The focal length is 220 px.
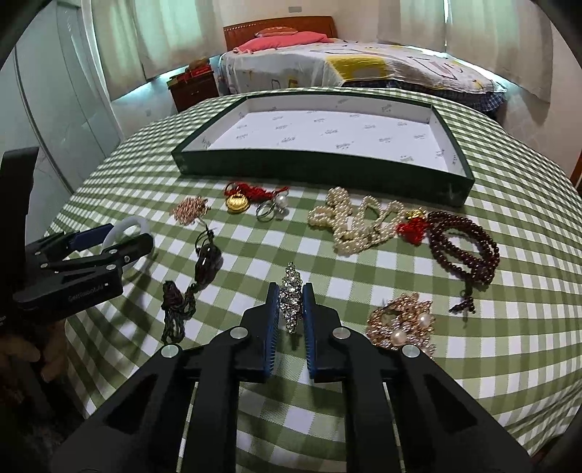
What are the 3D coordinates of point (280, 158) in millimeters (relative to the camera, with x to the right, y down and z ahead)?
(-9, -69, 197)

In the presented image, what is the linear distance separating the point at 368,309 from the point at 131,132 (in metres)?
2.868

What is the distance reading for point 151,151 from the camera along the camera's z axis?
352 millimetres

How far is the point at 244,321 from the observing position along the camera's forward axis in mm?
87

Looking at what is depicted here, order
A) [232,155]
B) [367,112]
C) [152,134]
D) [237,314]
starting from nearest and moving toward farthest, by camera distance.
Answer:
[237,314] → [232,155] → [367,112] → [152,134]

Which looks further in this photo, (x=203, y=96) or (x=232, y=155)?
(x=203, y=96)

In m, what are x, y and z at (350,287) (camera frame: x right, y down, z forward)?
(0.038, 0.034, 0.139)

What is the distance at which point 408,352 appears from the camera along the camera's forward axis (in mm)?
63

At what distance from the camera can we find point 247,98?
1.164ft

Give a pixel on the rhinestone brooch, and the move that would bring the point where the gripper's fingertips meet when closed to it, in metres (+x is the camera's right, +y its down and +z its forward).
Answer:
[291,296], offset (-0.001, -0.002, -0.008)

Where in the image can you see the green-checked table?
(491, 363)

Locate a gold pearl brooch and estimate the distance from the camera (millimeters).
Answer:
(401, 324), 111 millimeters

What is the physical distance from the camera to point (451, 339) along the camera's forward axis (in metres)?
0.102

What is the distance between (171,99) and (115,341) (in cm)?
262.5

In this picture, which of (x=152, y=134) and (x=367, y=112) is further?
(x=152, y=134)

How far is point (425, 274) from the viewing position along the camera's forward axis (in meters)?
0.134

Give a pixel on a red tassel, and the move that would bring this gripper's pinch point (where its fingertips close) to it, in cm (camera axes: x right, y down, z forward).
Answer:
(411, 229), offset (8.9, -4.0, 2.2)

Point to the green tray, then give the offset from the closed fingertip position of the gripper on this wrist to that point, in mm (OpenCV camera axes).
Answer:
(315,169), offset (21, -94, 65)

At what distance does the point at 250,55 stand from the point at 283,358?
68.58 inches

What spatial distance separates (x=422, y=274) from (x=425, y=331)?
0.045 metres

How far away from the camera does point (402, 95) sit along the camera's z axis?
1.404 ft

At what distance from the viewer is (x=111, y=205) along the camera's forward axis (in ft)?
0.836

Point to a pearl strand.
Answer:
[354,223]
